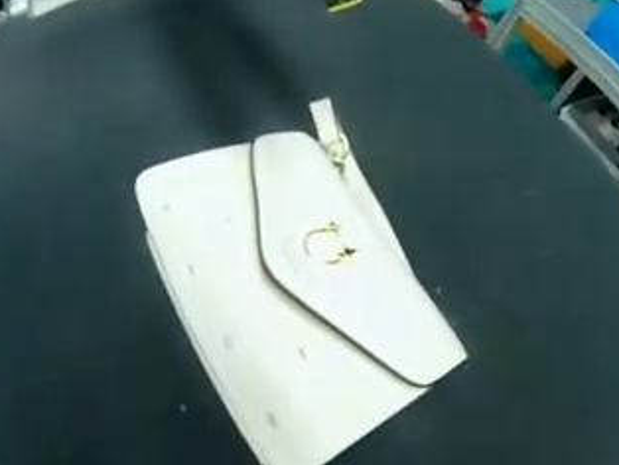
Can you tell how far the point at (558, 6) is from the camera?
Roughly 0.806 meters.
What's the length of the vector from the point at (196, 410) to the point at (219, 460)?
roughly 0.033 meters
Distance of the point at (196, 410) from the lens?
It's 0.234 meters away.
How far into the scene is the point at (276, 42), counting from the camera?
Its depth is about 0.448 meters.
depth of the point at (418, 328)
About 0.222 meters from the camera.
